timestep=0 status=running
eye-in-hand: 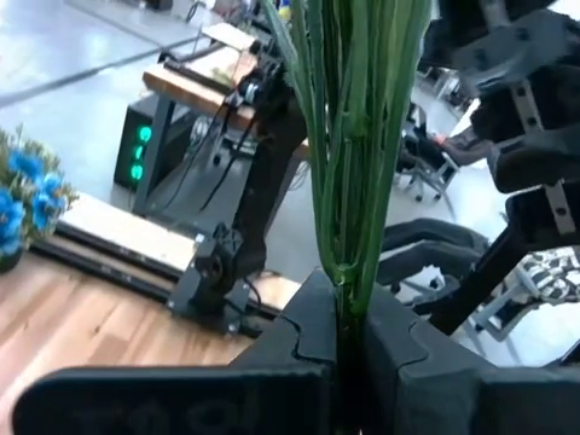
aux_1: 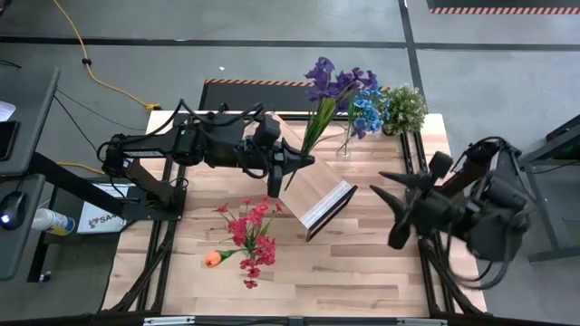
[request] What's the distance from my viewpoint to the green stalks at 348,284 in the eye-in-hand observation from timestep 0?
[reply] about 0.3 feet
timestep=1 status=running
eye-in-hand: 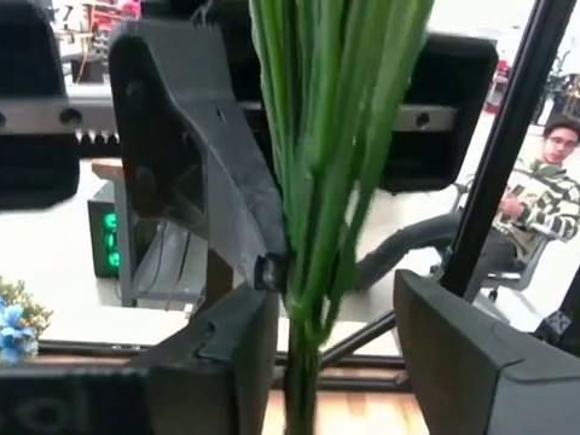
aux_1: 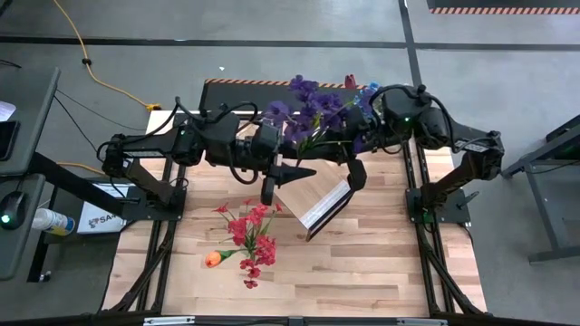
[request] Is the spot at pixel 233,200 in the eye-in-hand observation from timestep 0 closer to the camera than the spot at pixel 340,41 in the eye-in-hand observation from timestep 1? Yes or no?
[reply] no
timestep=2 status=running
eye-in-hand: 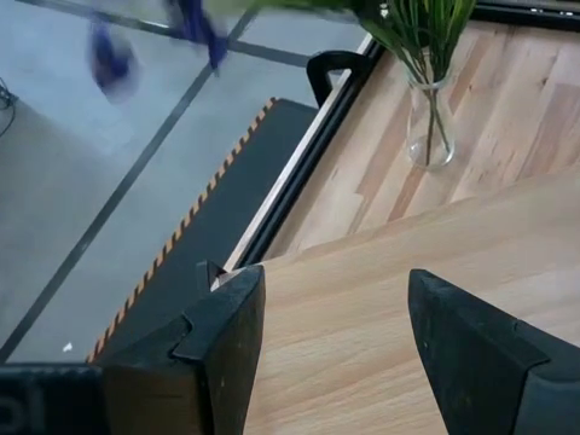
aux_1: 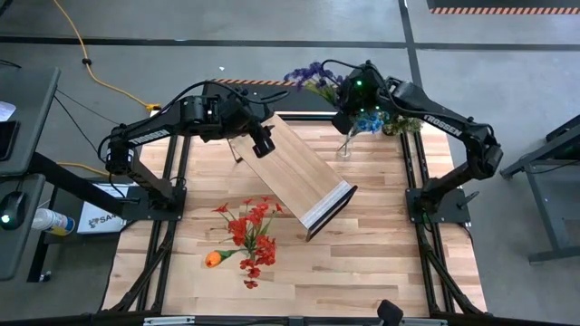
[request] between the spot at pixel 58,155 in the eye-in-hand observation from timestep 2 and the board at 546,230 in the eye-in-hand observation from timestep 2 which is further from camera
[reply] the spot at pixel 58,155 in the eye-in-hand observation from timestep 2
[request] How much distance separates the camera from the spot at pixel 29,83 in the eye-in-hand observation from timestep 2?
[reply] about 8.5 feet
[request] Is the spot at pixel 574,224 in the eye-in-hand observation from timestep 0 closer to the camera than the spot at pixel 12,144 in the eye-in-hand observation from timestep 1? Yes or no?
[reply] no
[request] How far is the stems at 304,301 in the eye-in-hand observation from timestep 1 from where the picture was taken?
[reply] about 0.3 feet
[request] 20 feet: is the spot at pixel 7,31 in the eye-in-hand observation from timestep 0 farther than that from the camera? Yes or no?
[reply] no
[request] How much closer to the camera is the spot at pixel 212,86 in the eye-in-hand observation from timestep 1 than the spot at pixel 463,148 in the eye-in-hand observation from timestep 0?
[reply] 12.0 feet
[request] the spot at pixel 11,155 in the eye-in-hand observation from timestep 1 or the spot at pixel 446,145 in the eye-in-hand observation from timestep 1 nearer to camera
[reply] the spot at pixel 11,155 in the eye-in-hand observation from timestep 1
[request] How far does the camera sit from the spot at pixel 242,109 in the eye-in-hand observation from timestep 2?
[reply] about 6.2 feet
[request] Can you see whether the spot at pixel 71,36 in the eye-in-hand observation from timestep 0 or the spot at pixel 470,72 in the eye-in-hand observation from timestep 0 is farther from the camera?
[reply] the spot at pixel 71,36 in the eye-in-hand observation from timestep 0
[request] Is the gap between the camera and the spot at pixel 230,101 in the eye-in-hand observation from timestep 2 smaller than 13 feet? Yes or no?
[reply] yes
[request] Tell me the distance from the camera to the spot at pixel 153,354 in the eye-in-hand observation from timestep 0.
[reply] about 2.0 feet
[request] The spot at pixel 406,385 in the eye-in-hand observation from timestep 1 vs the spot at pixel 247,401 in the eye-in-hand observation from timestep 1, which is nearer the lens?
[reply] the spot at pixel 247,401 in the eye-in-hand observation from timestep 1
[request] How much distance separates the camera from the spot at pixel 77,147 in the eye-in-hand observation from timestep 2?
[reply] about 7.1 feet
